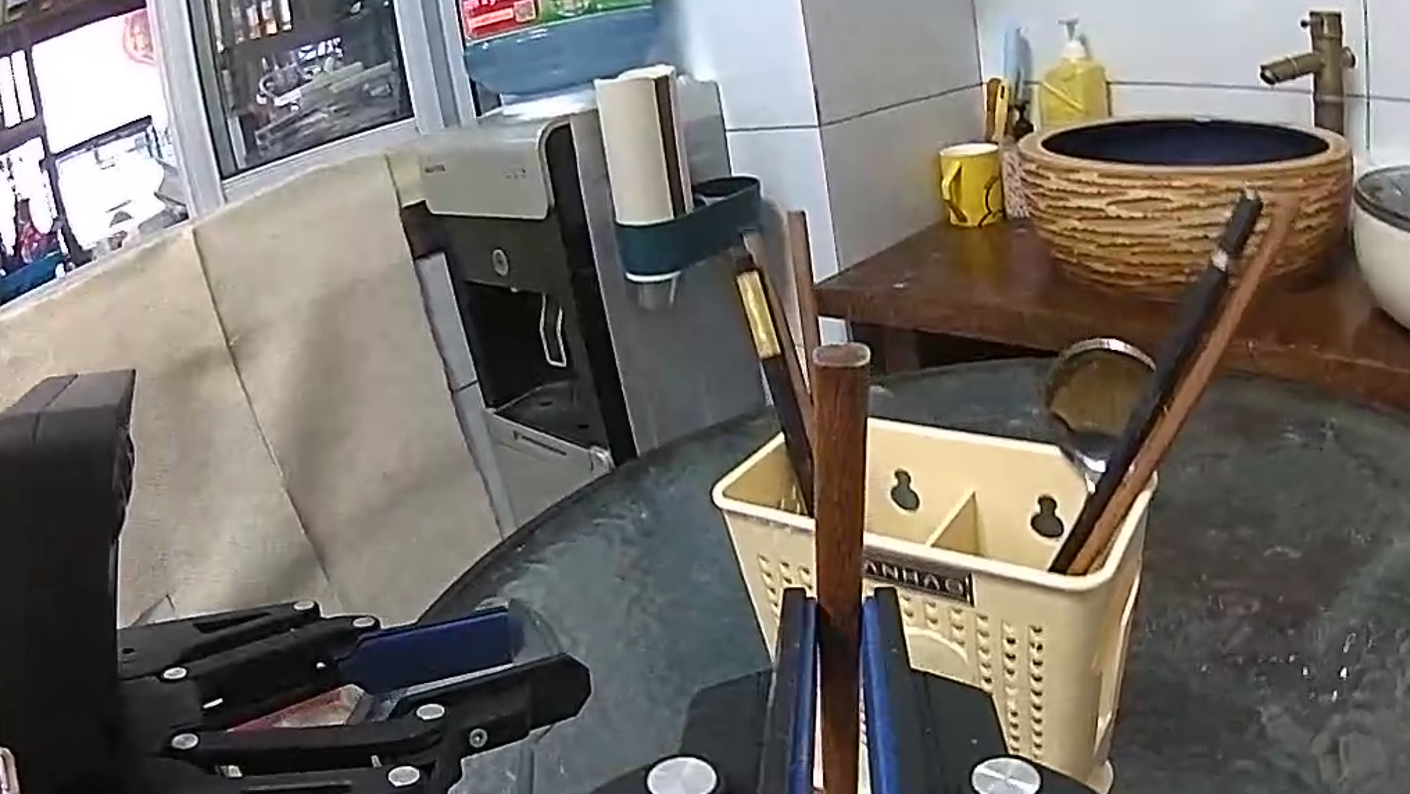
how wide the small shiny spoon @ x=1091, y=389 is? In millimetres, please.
31 mm
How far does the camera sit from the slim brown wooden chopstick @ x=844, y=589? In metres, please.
0.123 m
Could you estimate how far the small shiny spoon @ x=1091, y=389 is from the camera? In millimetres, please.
267 mm
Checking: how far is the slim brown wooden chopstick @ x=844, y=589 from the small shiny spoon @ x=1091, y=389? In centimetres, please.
16.8 cm
